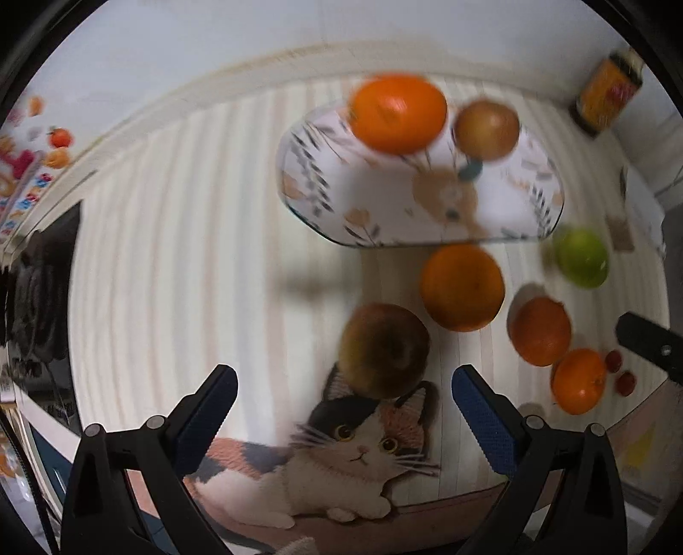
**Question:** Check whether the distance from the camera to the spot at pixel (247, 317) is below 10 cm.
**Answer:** no

